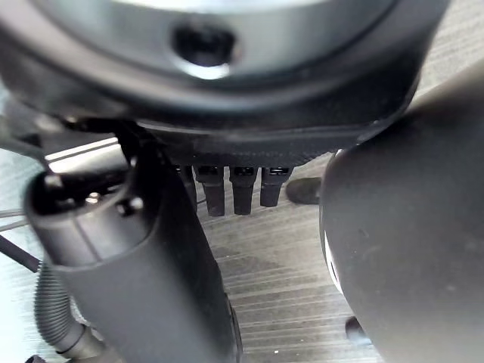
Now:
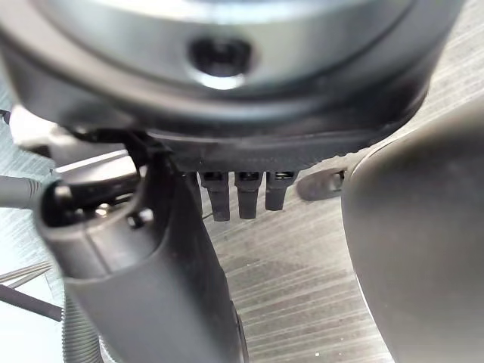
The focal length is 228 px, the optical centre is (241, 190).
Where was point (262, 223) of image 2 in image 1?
[248, 219]
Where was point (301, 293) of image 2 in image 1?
[272, 291]
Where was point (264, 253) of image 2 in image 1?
[245, 247]
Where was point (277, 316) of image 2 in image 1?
[246, 309]
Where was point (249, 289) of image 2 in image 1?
[224, 279]
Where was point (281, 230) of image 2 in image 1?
[265, 228]
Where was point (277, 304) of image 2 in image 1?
[248, 298]
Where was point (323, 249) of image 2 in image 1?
[300, 253]
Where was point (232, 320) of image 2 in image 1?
on the gripper
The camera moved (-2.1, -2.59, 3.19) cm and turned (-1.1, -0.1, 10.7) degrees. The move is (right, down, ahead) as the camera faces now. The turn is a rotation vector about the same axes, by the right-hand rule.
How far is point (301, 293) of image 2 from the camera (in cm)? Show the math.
Same point in image 1: (272, 291)
Lens distortion: small
Without the rotation = (272, 291) rotated by (1.1, 0.1, -10.7) degrees = (290, 278)
Disparity in y = 278 − 293 = -15 px
Pixels from centre = 278 − 190 = 88 px
Depth = (focal length × move down − pixels from centre × move ahead) ÷ disparity = (228 × (-2.59) − 88 × 3.19) ÷ (-15) = (-590.52 − 280.72) ÷ (-15) = -871.24 ÷ (-15) = 58.1 cm
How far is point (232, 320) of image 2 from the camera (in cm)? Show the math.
Same point in image 1: it moves with the camera, so can't triangulate
Depth ≈ 9.4 cm
